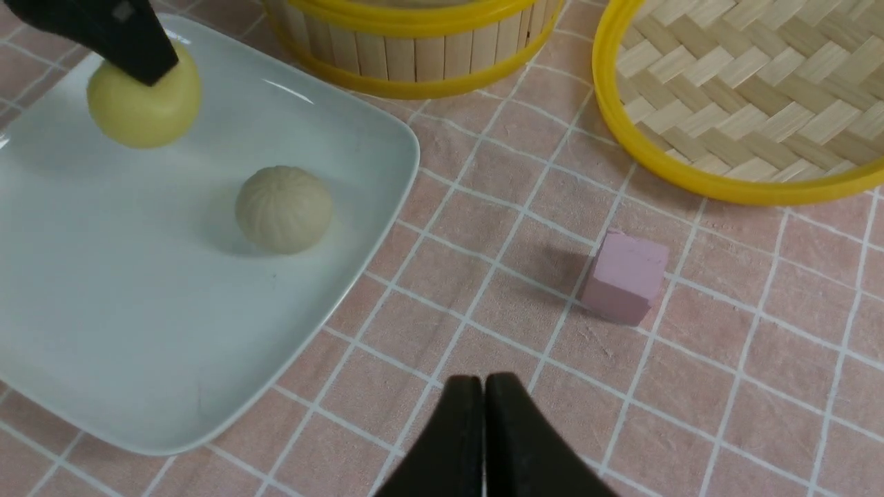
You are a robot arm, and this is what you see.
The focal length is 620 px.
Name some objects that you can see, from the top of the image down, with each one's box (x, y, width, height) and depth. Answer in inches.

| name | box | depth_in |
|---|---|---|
| bamboo steamer basket | [593, 0, 291, 205] | 16.1 |
| bamboo steamer basket | [263, 0, 301, 99] | 15.6 |
| white tray | [0, 16, 419, 439] | 13.8 |
| beige round object | [235, 166, 98, 89] | 13.3 |
| pink cube | [581, 230, 88, 96] | 12.9 |

